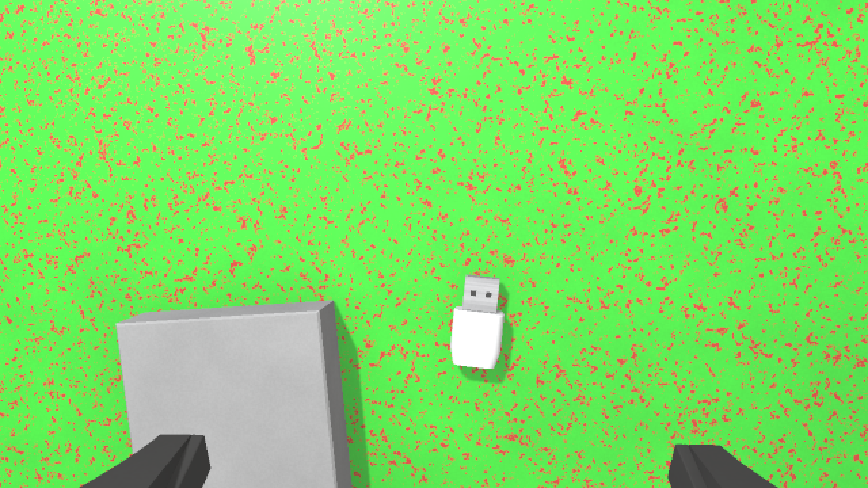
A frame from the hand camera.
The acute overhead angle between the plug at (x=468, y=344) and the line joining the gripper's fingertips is 85°.
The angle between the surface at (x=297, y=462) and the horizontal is 0°.
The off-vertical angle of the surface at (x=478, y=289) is 90°.
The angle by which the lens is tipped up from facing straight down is 8°.
